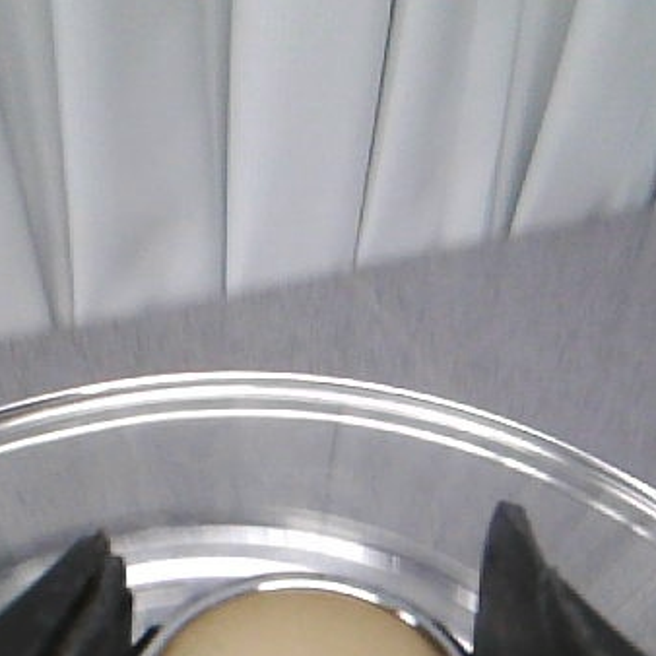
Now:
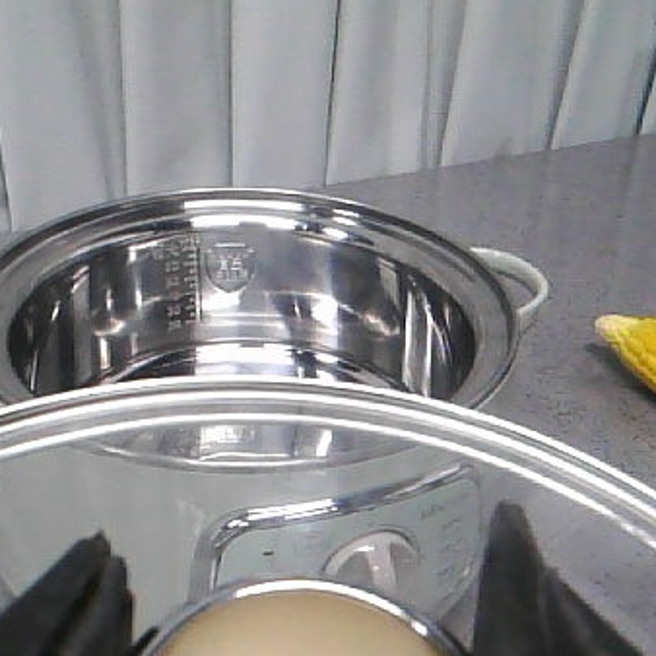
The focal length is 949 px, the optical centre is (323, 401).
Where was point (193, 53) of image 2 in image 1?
[170, 98]
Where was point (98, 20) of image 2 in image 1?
[19, 59]
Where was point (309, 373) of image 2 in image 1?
out of view
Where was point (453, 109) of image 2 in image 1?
[537, 155]
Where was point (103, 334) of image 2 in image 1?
out of view
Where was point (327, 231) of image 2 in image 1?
hidden
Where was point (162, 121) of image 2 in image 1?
[123, 194]
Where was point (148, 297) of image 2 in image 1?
out of view
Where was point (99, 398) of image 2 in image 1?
moved
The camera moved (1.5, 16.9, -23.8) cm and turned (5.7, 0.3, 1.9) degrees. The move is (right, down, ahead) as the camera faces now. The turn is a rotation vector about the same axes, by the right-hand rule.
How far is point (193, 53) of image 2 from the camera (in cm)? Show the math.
In image 1: (170, 98)
Lens distortion: small
Corrected for the turn = (170, 98) rotated by (-5.7, -0.3, -1.9) degrees = (161, 204)
Disparity in y = 204 - 53 = 151 px
Pixels from centre = 204 - 401 = -197 px
Depth = (focal length * move down - pixels from centre * move ahead) / disparity = (949 * 16.9 - (-197) * (-23.8)) / 151 = (16038.1 - 4688.6) / 151 = 11349.5 / 151 = 75.2 cm
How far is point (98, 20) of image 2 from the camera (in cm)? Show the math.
In image 1: (19, 59)
Lens distortion: small
Corrected for the turn = (19, 59) rotated by (-5.7, -0.3, -1.9) degrees = (13, 172)
Disparity in y = 172 - 20 = 152 px
Pixels from centre = 172 - 401 = -229 px
Depth = (focal length * move down - pixels from centre * move ahead) / disparity = (949 * 16.9 - (-229) * (-23.8)) / 152 = (16038.1 - 5450.2) / 152 = 10587.9 / 152 = 69.7 cm
